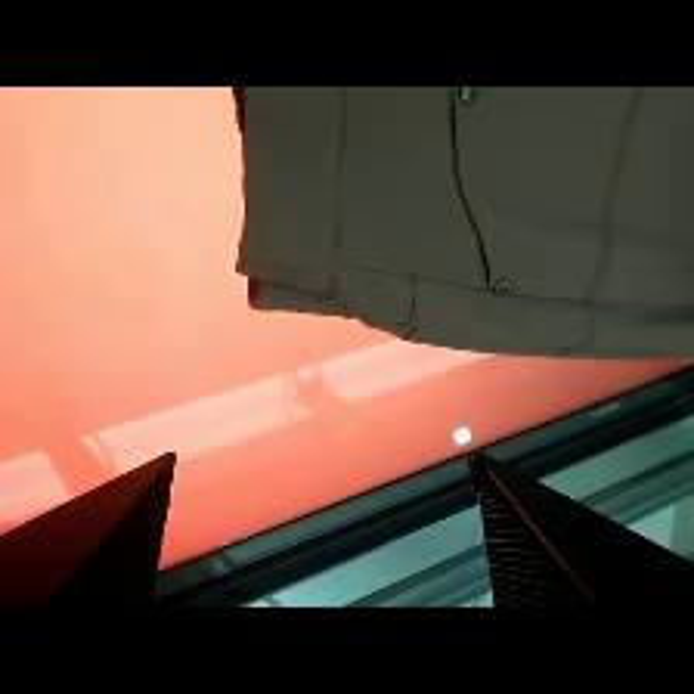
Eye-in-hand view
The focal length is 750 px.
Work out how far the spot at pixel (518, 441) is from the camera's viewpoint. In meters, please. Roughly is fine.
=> It's roughly 0.40 m from the lens.
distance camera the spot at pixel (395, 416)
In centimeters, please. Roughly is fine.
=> Maybe 37 cm.
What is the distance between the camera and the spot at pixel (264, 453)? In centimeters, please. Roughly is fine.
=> It's 35 cm away.
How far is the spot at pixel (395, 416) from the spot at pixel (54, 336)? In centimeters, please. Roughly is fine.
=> Straight line: 16 cm.
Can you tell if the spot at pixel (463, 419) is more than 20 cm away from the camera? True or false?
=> true
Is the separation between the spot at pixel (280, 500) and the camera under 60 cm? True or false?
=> true
